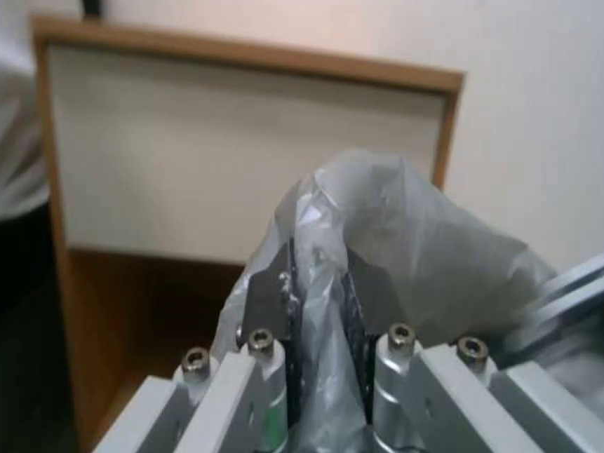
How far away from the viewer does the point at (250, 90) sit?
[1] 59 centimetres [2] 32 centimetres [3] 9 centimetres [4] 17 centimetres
2

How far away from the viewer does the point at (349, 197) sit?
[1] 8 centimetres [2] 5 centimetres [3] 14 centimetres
3

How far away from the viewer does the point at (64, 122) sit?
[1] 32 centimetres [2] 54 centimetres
1

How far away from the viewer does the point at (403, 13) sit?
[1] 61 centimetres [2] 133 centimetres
1

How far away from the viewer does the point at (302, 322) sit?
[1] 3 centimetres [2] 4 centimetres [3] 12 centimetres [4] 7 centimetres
3

